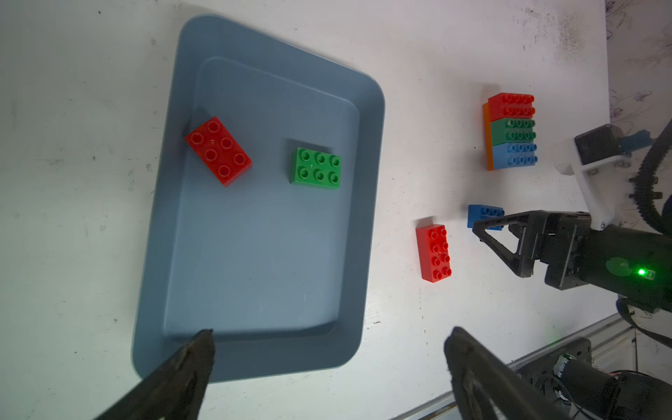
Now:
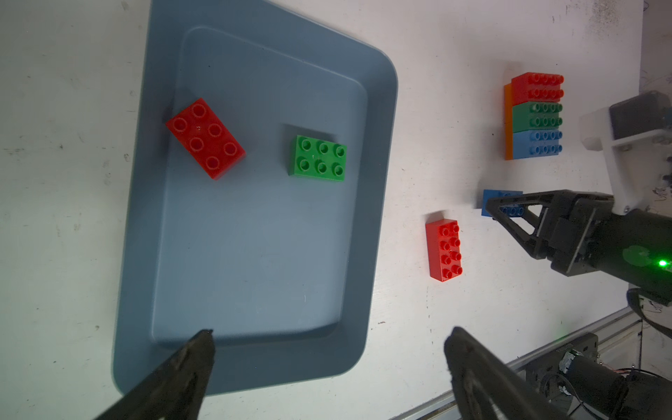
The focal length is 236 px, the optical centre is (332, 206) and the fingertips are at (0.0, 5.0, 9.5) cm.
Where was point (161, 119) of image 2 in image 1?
[181, 134]
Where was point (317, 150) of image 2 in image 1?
[315, 161]
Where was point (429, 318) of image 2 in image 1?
[423, 319]
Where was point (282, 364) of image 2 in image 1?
[283, 357]
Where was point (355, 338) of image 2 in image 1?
[352, 336]
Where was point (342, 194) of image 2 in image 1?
[338, 201]
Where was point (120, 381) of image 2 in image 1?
[138, 367]
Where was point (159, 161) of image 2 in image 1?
[176, 170]
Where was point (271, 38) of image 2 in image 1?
[275, 66]
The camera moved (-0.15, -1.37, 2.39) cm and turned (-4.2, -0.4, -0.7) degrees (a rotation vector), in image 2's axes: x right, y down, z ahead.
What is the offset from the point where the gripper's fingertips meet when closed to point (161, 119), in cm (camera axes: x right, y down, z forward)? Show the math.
Match in image 1: (181, 134)
Lens distortion: small
Without the rotation = (181, 134) rotated by (4.2, 0.4, 0.7) degrees = (180, 113)
Shift in x = 180 − 161 = 19 px
Pixels from centre = 180 − 332 = -152 px
Depth = (focal length × move right − pixels from centre × move ahead) / shift = (236 × (-0.15) − (-152) × 2.39) / 19 = (-35.4 − (-363.28)) / 19 = 327.88 / 19 = 17.3 cm
Right of the camera ≈ -12.5 cm
Down from the camera ≈ -6.0 cm
Offset = (right, down, depth) − fingertips = (-12.5, -6.0, 17.3) − (0.0, 5.0, 9.5) = (-12.5, -11.0, 7.8) cm
Would the fingertips close on that exact spot? no
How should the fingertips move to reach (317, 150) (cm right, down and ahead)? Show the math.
Match in image 1: (315, 161)
Lens distortion: small
Without the rotation = (315, 161) rotated by (4.2, 0.4, 0.7) degrees = (317, 143)
Shift in y = 143 − 150 = -7 px, too small to triangulate
Estimated depth ≈ 20.8 cm
Right of the camera ≈ -1.3 cm
Down from the camera ≈ -4.6 cm
Offset = (right, down, depth) − fingertips = (-1.3, -4.6, 20.8) − (0.0, 5.0, 9.5) = (-1.3, -9.6, 11.3) cm
Would the fingertips close on that exact spot? no
